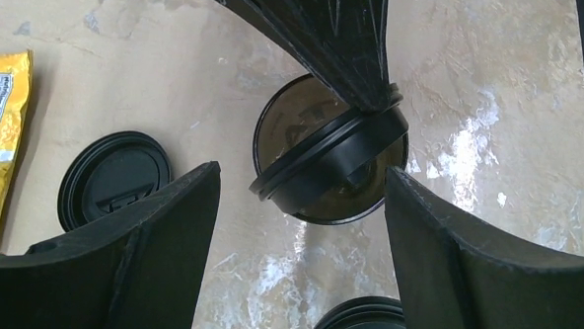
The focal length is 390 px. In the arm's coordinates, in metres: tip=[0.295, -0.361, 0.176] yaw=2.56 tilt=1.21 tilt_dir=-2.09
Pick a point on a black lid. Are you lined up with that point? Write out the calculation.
Black lid: at (121, 168)
Going straight down, the gripper lands at: (305, 181)
Error right in the image: about -0.180 m
Error up in the image: about 0.039 m
Image right, in the arm's axes = (cos(yaw), sin(yaw)) = (cos(2.56), sin(2.56)) = (-0.836, 0.549)
Image up, in the arm's axes = (-sin(yaw), cos(yaw)) = (-0.549, -0.836)
Move = error right * image right + error up * image up = -0.180 * (-0.836, 0.549) + 0.039 * (-0.549, -0.836) = (0.129, -0.131) m
Target = tip + move = (0.295, -0.361) + (0.129, -0.131) = (0.424, -0.492) m
Length of the move = sqrt(0.129^2 + (-0.131)^2) = 0.184 m
Lined up (within 0.02 m)? 0.184 >= 0.02, so no
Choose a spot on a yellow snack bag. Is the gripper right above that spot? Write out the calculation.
Yellow snack bag: at (16, 67)
Going straight down, the gripper lands at: (305, 181)
Error right in the image: about -0.280 m
Error up in the image: about 0.125 m
Image right, in the arm's axes = (cos(yaw), sin(yaw)) = (cos(2.56), sin(2.56)) = (-0.836, 0.549)
Image up, in the arm's axes = (-sin(yaw), cos(yaw)) = (-0.549, -0.836)
Move = error right * image right + error up * image up = -0.280 * (-0.836, 0.549) + 0.125 * (-0.549, -0.836) = (0.165, -0.258) m
Target = tip + move = (0.295, -0.361) + (0.165, -0.258) = (0.460, -0.619) m
Length of the move = sqrt(0.165^2 + (-0.258)^2) = 0.306 m
Lined up (within 0.02 m)? 0.306 >= 0.02, so no
